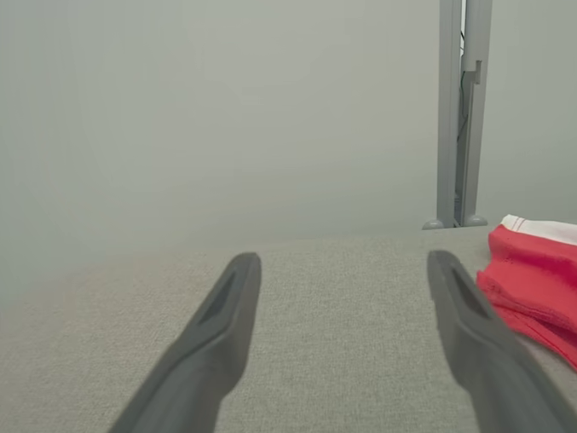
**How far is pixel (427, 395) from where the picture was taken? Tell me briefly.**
Around 22.9 centimeters.

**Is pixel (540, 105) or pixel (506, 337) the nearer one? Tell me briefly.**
Pixel (506, 337), I think.

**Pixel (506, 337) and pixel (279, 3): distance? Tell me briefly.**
Straight line: 63.8 centimeters.

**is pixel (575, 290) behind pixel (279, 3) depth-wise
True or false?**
False

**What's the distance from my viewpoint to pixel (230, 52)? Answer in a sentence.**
The camera is 65.2 centimeters from pixel (230, 52).

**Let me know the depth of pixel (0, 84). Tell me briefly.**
Around 72.1 centimeters.

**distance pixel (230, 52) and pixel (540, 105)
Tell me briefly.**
48.8 centimeters or so.

